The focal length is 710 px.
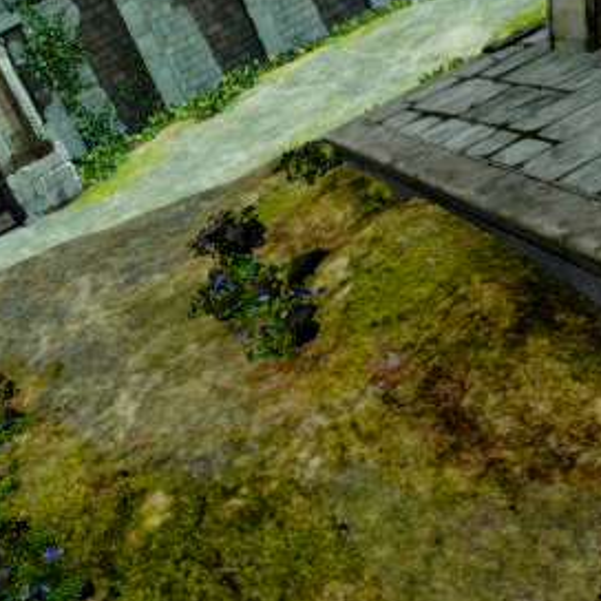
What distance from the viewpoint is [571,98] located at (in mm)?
8361

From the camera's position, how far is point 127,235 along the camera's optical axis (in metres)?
14.4

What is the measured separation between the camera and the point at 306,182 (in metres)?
12.9

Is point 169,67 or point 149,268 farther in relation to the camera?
point 169,67

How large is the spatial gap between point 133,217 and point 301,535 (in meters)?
10.8

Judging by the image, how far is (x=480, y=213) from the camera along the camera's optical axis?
7.25 metres

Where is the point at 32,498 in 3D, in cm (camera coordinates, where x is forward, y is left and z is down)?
(759, 300, 219)

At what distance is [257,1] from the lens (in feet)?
73.0

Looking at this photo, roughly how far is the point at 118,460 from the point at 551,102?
621 cm

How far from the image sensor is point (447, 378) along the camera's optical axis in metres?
6.69

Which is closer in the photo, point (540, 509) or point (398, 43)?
point (540, 509)

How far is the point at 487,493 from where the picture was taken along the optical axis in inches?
223

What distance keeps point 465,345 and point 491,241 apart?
53.7 inches

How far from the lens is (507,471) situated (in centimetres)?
578

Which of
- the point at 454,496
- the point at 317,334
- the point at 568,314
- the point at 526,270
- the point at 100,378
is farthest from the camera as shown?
the point at 100,378

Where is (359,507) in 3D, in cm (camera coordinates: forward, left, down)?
(599, -40, 162)

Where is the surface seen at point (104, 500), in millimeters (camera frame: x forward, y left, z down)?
(7128, 2026, 2027)

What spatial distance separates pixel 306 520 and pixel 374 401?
4.47 feet

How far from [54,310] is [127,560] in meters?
6.99

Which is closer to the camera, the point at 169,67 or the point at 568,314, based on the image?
the point at 568,314

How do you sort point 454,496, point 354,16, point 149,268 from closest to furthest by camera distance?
point 454,496, point 149,268, point 354,16

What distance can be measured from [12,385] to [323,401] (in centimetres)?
539

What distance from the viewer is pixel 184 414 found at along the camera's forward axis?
7.96 metres
